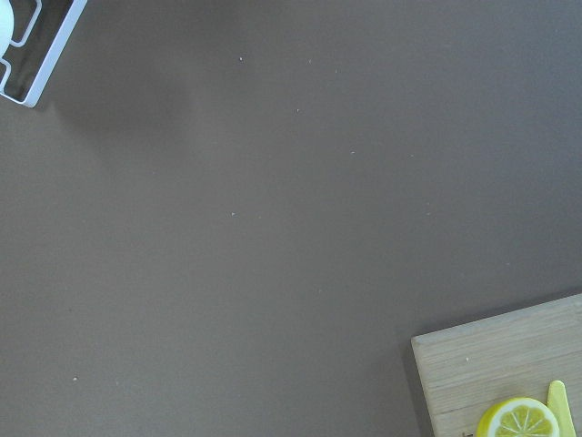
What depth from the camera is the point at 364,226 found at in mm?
365

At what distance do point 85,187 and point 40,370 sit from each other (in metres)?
0.167

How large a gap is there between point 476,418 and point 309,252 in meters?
0.196

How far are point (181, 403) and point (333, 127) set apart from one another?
0.903ft

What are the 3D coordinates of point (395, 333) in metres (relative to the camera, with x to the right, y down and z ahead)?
(0.090, 0.098, 0.368)

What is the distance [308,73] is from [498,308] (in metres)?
0.260

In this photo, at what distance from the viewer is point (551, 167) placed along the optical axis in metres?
0.361

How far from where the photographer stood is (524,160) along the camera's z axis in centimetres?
36.1

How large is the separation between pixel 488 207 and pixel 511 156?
0.047 metres

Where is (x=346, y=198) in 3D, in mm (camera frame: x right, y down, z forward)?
(48, -19, 364)

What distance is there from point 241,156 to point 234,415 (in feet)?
0.745

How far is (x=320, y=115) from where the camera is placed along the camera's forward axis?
36.1cm

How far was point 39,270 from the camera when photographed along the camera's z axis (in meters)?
0.370

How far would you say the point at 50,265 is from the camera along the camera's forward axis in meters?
0.369

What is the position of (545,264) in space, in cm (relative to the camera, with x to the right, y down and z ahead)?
(21.9, 3.7, 36.4)

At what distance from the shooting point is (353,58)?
1.177 feet

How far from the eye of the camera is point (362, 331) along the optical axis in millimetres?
368

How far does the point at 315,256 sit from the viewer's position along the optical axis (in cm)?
36.6
